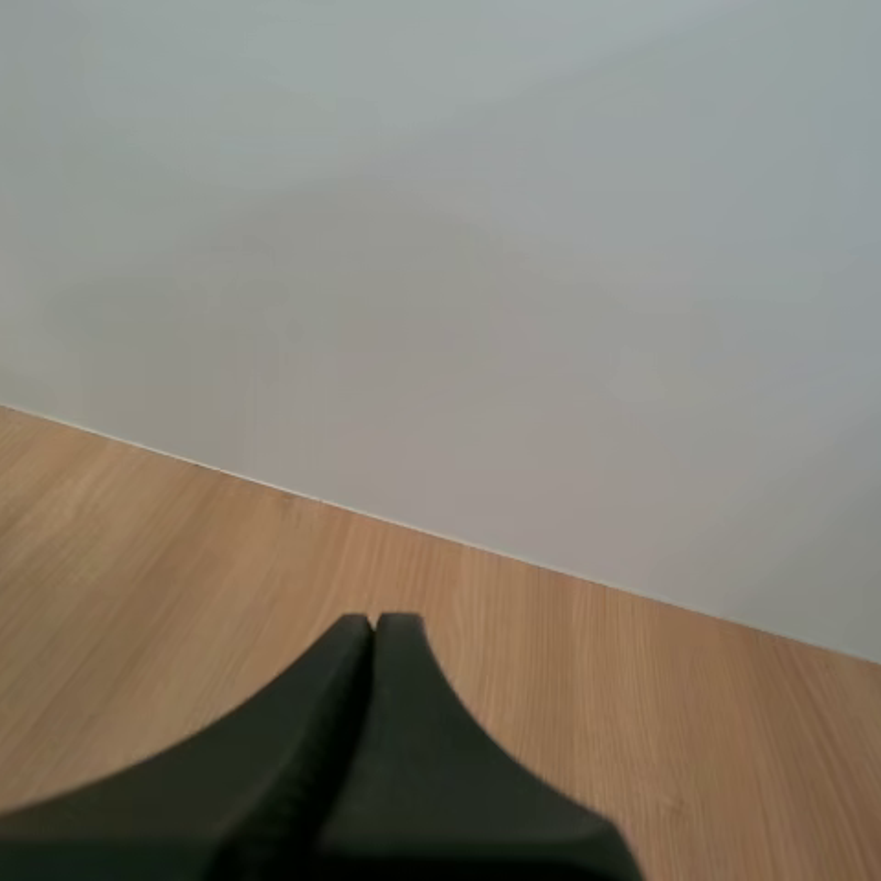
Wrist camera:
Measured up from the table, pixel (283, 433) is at 0.047 metres.
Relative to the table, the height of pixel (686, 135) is 0.298 metres.
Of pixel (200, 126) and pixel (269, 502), pixel (200, 126) is higher.
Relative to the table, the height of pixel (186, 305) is 0.120 metres.
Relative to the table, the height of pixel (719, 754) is 0.000 metres.
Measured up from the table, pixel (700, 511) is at 0.084 metres.
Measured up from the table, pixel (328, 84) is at 0.269 metres.
